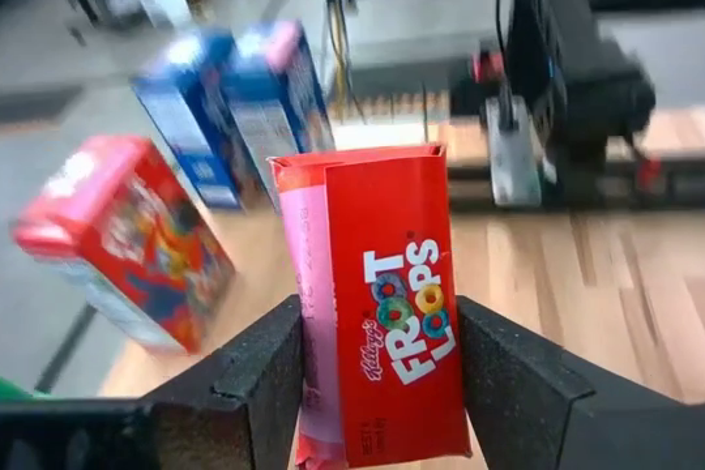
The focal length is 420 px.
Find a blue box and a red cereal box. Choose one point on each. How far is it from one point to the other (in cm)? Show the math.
Blue box: pixel (178, 90), depth ≈ 26.8 cm
Red cereal box: pixel (360, 196), depth ≈ 8.8 cm
Gap across the image ≈ 13.8 cm
Depth gap = 26.8 - 8.8 = 18.0 cm
Straight-line distance = sqrt(gap across the image^2 + depth gap^2) = sqrt(13.8^2 + 18.0^2) = 22.7 cm
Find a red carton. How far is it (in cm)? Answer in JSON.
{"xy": [111, 226], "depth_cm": 20.6}
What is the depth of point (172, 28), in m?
3.45
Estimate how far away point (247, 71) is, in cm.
25.5
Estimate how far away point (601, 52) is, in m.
0.38
